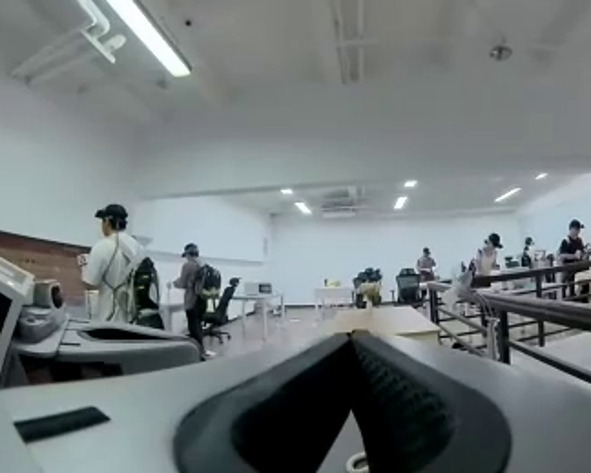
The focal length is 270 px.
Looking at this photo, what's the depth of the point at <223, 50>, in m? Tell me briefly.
2.65 metres or so.
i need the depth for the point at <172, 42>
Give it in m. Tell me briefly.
Somewhere near 1.94 metres.
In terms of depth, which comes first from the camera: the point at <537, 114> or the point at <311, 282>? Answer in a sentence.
The nearer one is the point at <537, 114>.
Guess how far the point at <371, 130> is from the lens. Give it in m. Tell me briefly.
2.94 metres, roughly.
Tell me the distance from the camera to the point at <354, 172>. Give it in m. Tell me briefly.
Somewhere near 2.98 metres.
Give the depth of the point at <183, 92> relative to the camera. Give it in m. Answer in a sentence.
That's 3.33 metres.
